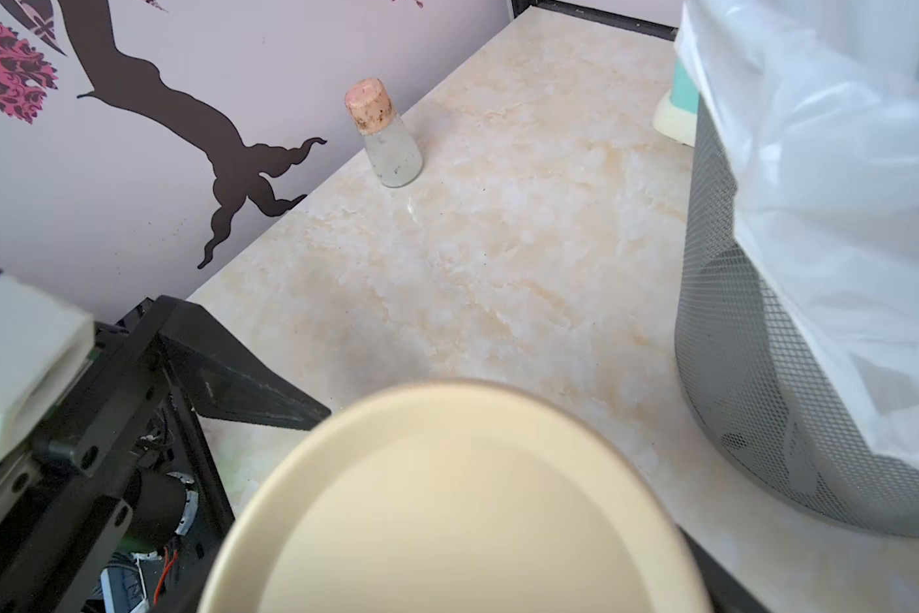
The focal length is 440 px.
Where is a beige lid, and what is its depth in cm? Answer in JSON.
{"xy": [455, 559], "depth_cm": 6.9}
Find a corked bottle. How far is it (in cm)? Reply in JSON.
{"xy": [394, 154], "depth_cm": 53.7}
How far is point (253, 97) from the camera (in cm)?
57.2
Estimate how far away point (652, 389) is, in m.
0.350
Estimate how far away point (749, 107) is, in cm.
11.4
